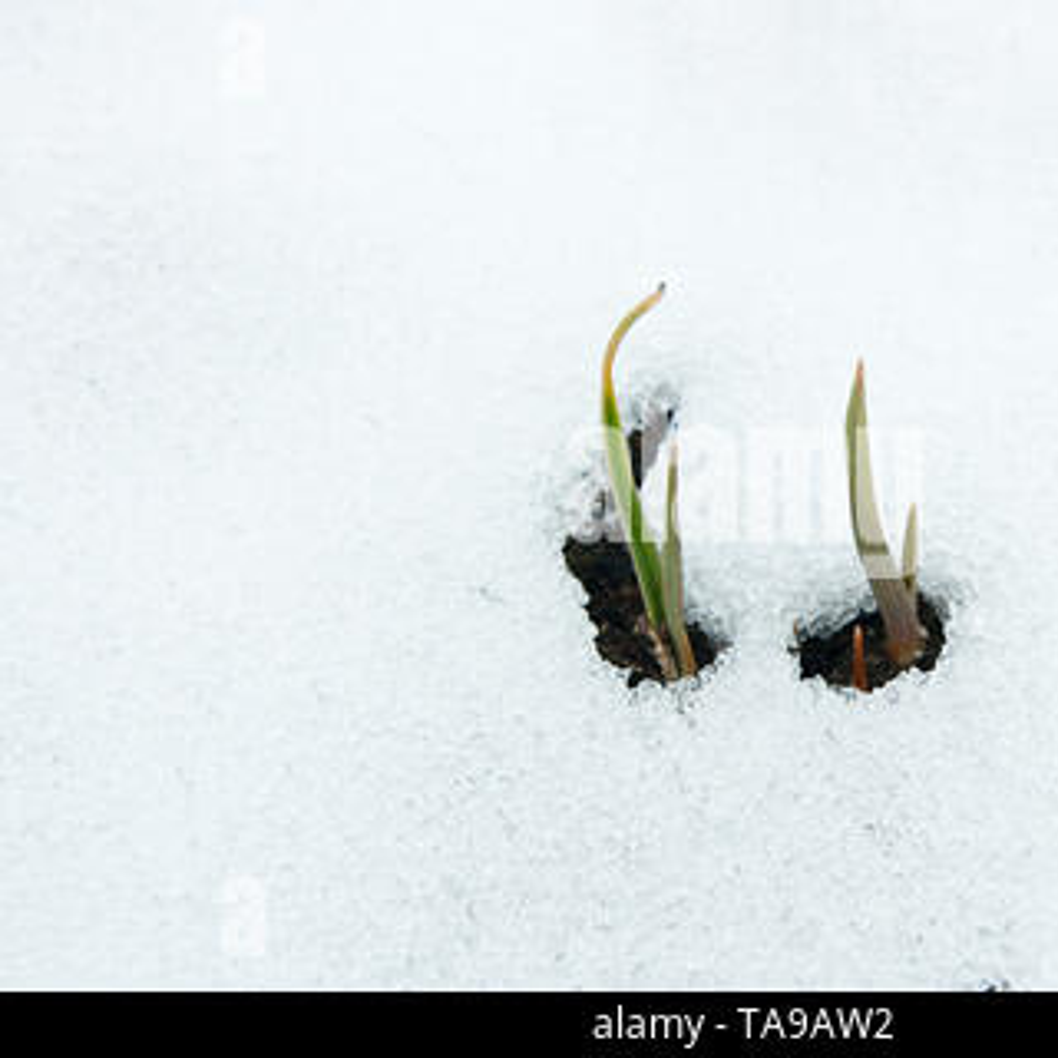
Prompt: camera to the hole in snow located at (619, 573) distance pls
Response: about 350 mm

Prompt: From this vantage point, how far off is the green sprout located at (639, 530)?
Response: about 300 mm

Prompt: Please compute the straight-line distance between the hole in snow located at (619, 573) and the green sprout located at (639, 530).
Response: about 52 mm

